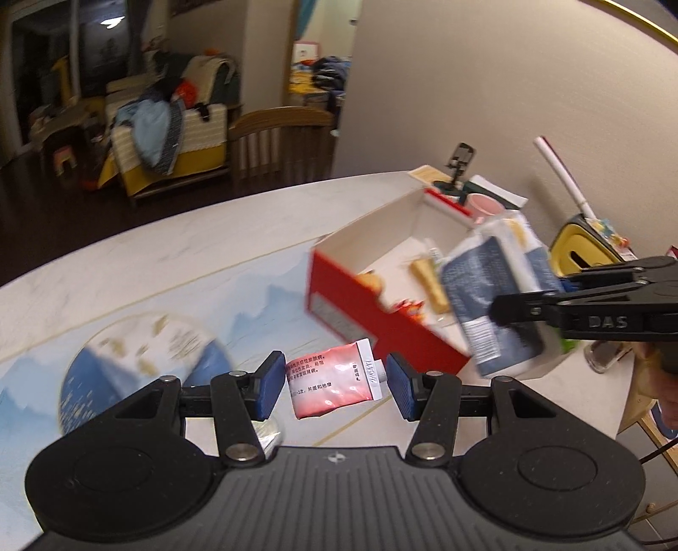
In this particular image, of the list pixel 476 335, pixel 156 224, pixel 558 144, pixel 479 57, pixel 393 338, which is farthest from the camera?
pixel 479 57

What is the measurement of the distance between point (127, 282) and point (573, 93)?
0.975 metres

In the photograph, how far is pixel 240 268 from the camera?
18.32 inches

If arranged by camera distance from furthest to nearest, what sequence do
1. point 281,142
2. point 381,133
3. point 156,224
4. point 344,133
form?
point 281,142 > point 344,133 > point 381,133 > point 156,224

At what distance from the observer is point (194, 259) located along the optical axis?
0.465m

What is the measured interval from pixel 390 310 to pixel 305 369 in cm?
18.5

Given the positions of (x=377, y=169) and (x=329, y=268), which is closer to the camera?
(x=329, y=268)

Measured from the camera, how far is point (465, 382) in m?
0.374

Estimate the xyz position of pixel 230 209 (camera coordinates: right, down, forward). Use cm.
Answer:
(-20.2, -14.0, 57.4)

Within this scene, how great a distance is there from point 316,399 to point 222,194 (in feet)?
6.334

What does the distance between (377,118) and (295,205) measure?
24.40 inches

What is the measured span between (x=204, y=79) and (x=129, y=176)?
76.0cm

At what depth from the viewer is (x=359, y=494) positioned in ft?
0.158

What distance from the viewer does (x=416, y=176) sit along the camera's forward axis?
0.797 meters

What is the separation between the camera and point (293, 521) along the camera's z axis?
0.135 feet

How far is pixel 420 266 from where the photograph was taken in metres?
0.488

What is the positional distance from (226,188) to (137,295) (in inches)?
65.24

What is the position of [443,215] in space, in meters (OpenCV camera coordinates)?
(0.183, -0.115, 0.516)

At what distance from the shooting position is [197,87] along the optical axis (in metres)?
1.602

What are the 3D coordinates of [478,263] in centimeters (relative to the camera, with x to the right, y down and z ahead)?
(10.4, -1.4, 21.6)

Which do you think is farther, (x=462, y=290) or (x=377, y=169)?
(x=377, y=169)

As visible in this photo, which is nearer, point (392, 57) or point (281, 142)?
point (392, 57)

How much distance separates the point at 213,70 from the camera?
1491 mm
